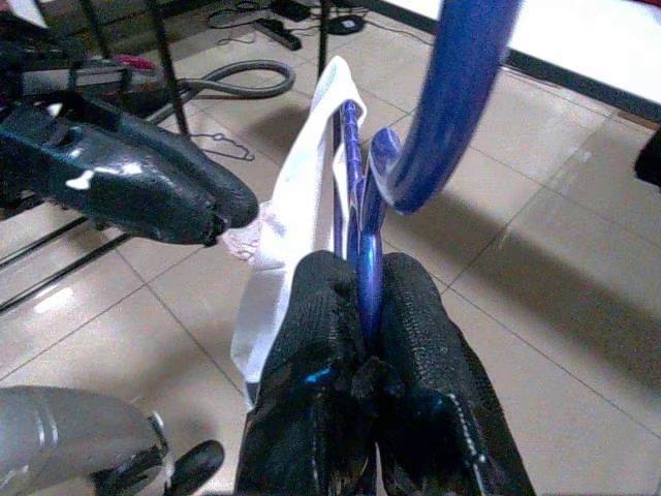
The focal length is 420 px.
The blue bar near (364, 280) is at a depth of 7.5 cm.
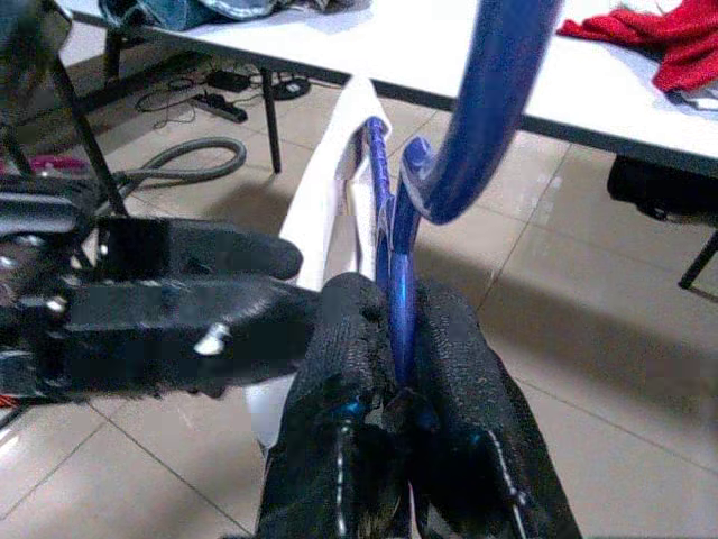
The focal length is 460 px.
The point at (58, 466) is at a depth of 95.0 cm.
